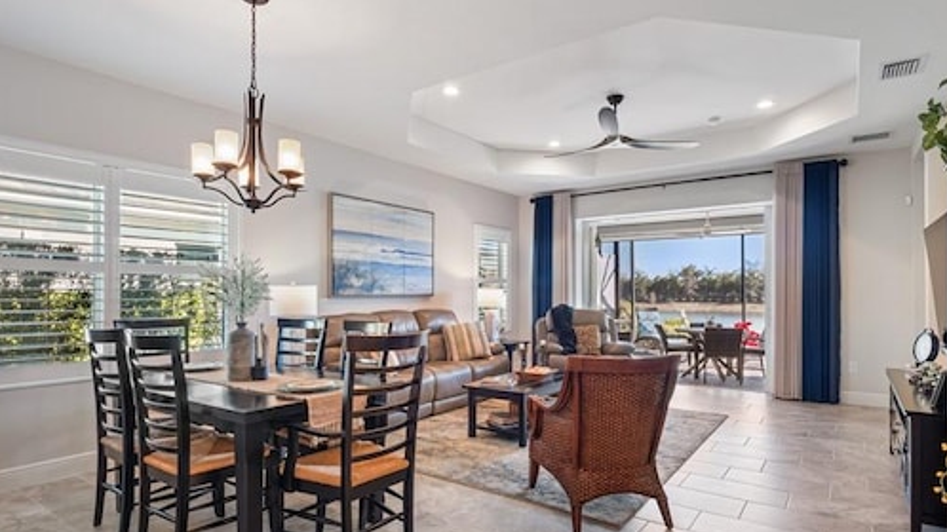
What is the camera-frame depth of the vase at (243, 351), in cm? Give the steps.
Opposite edges: (242, 321), (240, 381)
Actual size across the view ≈ 33.6 cm
Size in the image = √((242 - 240)² + (381 - 321)²) = 60 px
Focal length ≈ 530 px
Distance from the camera = focal length · actual size / size in the image = 530 · 33.6 / 60 = 296.8 cm
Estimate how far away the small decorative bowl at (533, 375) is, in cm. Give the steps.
Opposite edges: (516, 377), (554, 372)
Actual size across the view ≈ 34.6 cm
Size in the image = √((554 - 516)² + (377 - 372)²) = 38 px
Distance from the camera = focal length · actual size / size in the image = 530 · 34.6 / 38 = 482.6 cm
